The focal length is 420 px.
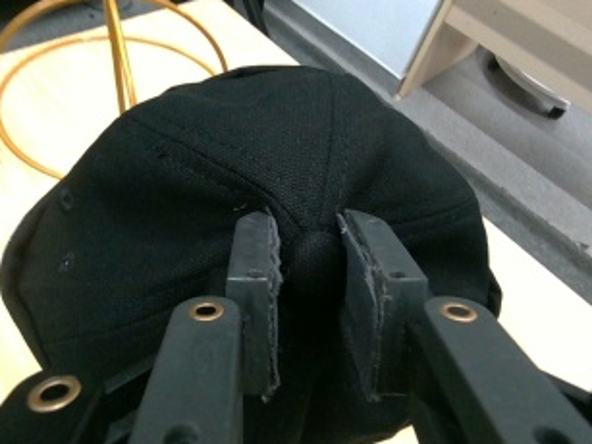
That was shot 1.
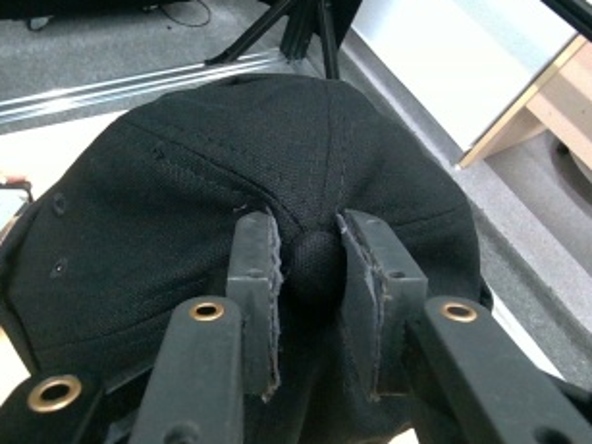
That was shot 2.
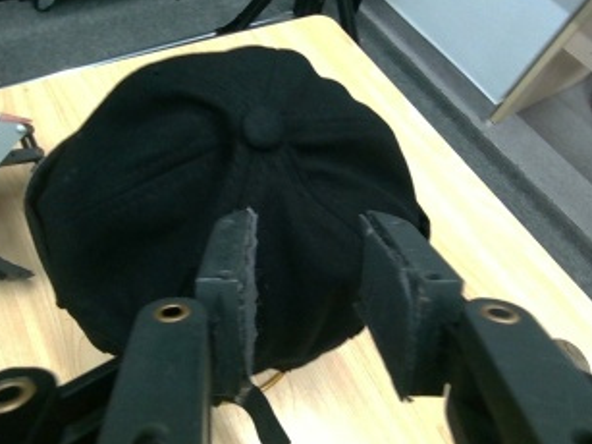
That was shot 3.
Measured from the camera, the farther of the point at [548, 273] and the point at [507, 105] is the point at [507, 105].
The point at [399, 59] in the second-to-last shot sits 165.1 cm from the camera.
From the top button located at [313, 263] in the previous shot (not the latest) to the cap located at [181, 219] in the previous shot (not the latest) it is 4.1 cm.
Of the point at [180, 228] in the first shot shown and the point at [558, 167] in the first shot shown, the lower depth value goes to the point at [180, 228] in the first shot shown.
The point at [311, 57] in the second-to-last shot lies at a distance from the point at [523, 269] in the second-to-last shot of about 110.8 cm.
